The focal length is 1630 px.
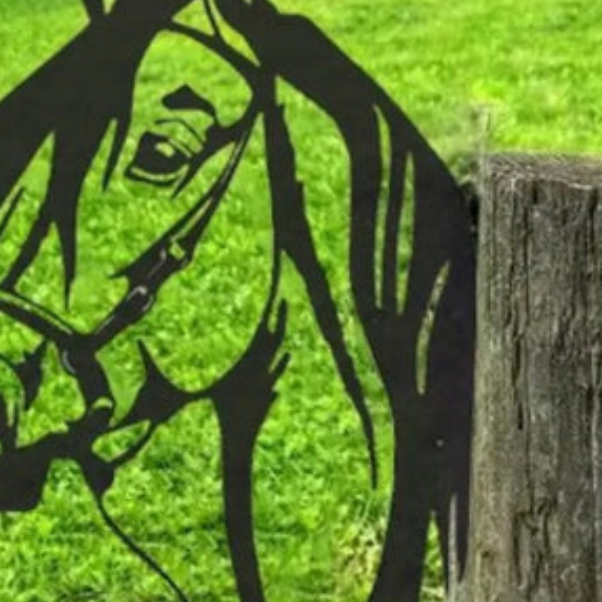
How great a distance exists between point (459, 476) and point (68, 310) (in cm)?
66

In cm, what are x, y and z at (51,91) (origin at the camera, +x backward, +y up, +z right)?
(-169, 22, -26)

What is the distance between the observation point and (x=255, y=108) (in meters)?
1.73

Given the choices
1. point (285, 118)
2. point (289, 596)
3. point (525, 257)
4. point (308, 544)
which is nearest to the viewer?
point (525, 257)

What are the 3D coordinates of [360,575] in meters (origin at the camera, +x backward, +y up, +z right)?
(-3.71, -0.63, 0.14)

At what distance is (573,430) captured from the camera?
4.78ft

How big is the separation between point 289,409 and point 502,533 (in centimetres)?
301

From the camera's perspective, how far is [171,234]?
6.08 feet

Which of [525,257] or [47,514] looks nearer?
[525,257]

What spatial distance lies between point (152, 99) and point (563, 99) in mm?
5582

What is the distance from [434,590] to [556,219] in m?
2.32

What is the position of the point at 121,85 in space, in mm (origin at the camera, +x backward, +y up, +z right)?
(-1704, 224, -187)

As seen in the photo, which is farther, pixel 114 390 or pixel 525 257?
pixel 114 390

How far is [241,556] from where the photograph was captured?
191cm

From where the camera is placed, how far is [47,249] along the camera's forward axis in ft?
18.8

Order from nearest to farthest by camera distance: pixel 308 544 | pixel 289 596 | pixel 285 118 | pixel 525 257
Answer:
pixel 525 257
pixel 285 118
pixel 289 596
pixel 308 544

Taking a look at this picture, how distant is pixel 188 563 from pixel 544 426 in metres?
2.46

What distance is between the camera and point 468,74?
7992mm

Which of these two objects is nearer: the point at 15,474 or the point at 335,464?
the point at 15,474

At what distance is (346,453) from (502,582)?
274 centimetres

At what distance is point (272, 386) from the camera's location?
1930 millimetres

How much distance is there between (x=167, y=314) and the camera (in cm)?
507

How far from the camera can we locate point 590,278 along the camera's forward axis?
1426mm
